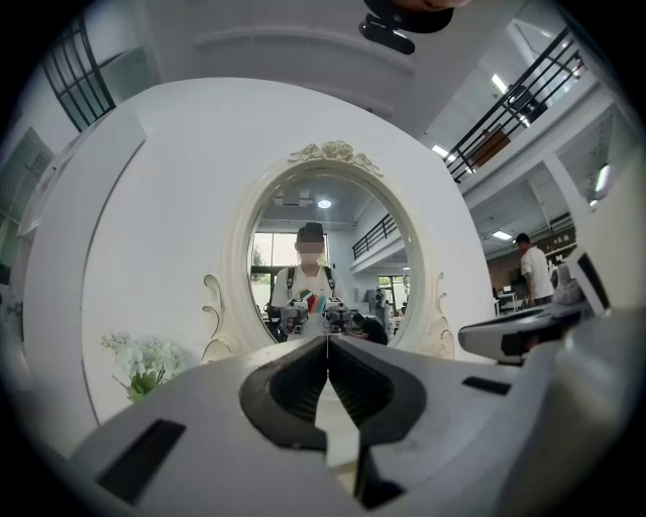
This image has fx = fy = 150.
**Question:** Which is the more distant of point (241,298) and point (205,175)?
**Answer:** Farther: point (205,175)

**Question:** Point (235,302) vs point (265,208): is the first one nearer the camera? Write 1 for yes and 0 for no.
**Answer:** 1

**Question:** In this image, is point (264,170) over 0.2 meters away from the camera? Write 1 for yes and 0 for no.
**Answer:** 1

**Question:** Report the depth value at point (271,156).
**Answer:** Looks like 0.390 meters.

